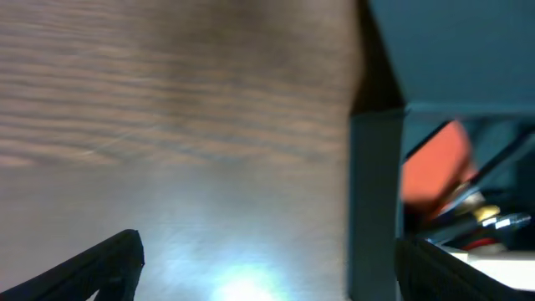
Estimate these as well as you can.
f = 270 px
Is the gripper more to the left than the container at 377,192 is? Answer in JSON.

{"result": true}

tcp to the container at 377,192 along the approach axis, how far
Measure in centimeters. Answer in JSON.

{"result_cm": 11}

